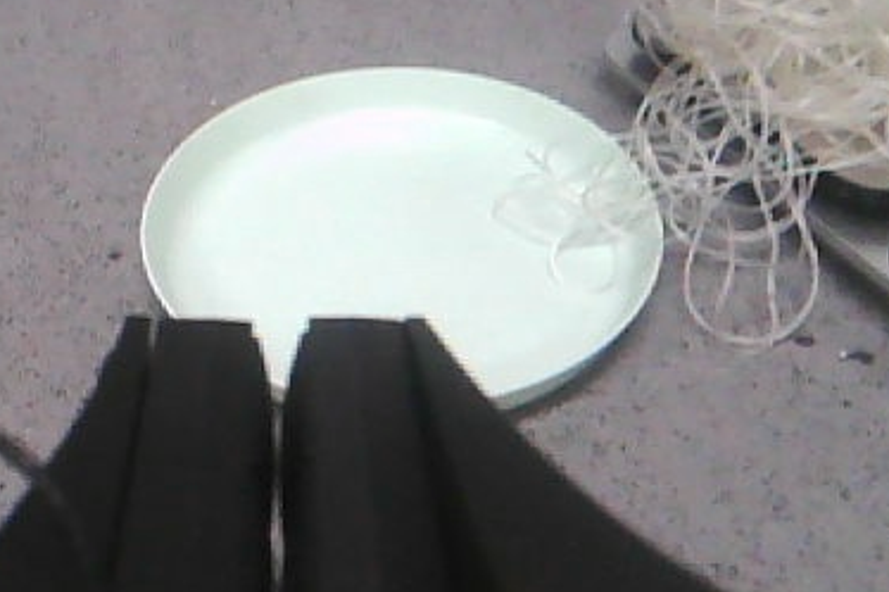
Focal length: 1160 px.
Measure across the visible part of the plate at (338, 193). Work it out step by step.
True size ≈ 18.3 cm
Edge pixels: (144, 216), (661, 249)
Apparent size = √((661 − 144)² + (249 − 216)²) = 518 px
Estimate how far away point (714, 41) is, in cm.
43.0
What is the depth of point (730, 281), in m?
0.40
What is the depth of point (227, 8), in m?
0.59
